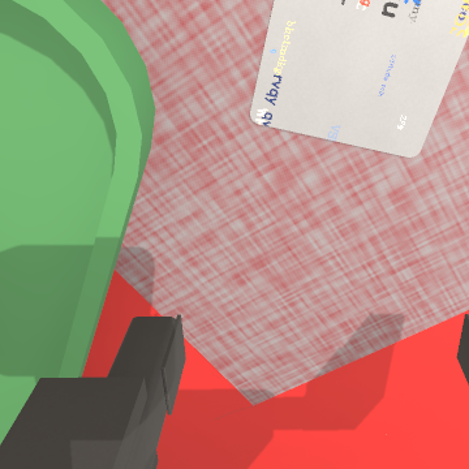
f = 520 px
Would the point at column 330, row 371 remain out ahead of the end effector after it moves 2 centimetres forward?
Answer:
Yes
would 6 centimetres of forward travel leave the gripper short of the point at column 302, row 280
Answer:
No
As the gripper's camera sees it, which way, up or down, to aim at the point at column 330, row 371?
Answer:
The answer is down.
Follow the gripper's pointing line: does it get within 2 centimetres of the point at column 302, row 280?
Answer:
Yes
